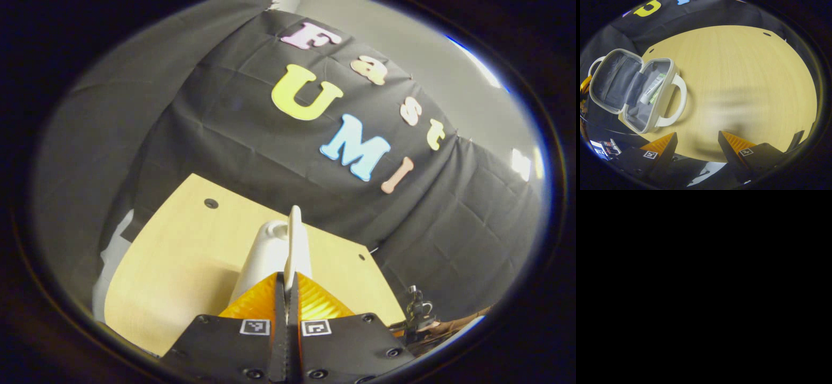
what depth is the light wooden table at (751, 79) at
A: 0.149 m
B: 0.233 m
B
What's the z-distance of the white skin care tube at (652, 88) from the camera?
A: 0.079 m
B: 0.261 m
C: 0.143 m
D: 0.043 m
B
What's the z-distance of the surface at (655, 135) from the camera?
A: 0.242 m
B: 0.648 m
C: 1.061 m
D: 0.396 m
A
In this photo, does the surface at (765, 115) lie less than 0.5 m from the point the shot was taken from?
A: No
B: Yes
B
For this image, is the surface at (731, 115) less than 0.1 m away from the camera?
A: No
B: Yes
A
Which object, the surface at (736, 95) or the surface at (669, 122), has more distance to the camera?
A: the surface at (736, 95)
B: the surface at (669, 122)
A
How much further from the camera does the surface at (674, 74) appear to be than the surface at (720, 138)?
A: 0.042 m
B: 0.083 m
B
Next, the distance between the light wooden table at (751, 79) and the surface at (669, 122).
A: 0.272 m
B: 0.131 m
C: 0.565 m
A
